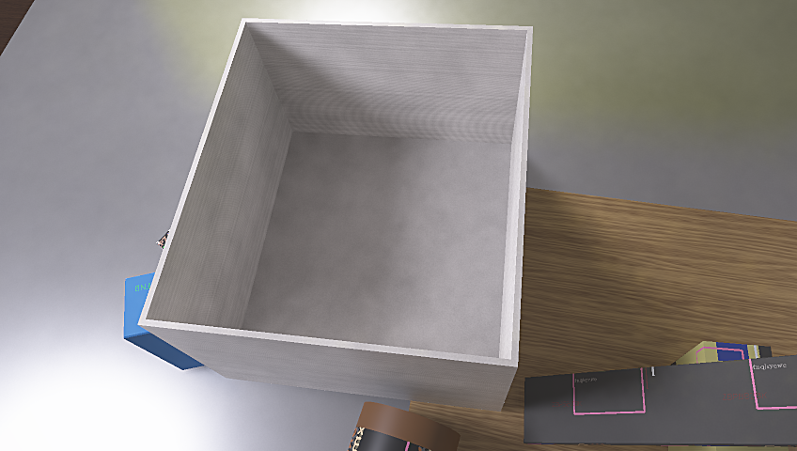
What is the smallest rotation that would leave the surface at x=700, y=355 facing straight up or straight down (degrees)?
89 deg

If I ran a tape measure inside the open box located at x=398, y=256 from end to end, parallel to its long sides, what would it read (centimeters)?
20.3 cm

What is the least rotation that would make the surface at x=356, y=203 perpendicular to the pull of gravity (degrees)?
0 deg

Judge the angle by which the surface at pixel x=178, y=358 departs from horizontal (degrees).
90 deg

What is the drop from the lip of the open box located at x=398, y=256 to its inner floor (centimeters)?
12.1 cm

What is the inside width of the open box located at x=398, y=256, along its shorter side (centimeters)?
18.1 cm

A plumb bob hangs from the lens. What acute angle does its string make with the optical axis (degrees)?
27 deg

